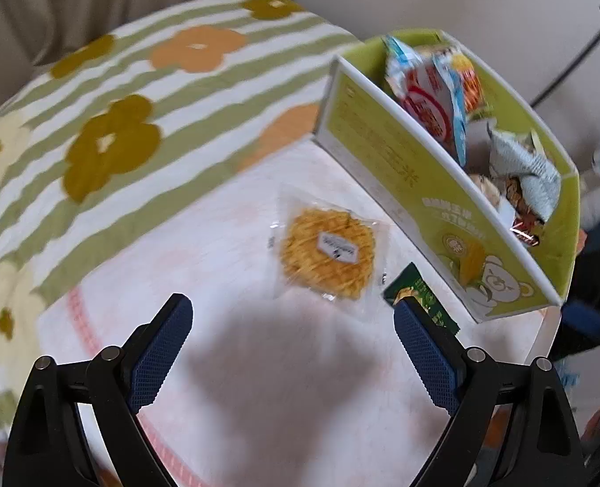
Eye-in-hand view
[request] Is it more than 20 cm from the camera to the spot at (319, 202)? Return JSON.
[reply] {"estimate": true}
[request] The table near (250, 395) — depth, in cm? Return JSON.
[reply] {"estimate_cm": 21.3}
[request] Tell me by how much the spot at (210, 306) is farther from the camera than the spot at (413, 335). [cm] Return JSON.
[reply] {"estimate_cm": 13.8}
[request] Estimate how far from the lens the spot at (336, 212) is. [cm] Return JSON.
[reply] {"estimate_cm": 26.1}
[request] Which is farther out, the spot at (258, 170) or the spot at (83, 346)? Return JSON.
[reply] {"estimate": "spot at (258, 170)"}
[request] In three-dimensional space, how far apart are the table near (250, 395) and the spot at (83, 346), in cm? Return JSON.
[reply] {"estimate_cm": 17.5}
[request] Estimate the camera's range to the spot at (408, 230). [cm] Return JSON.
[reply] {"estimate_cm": 28.3}
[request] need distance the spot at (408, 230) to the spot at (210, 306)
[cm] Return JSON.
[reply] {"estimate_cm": 21.8}
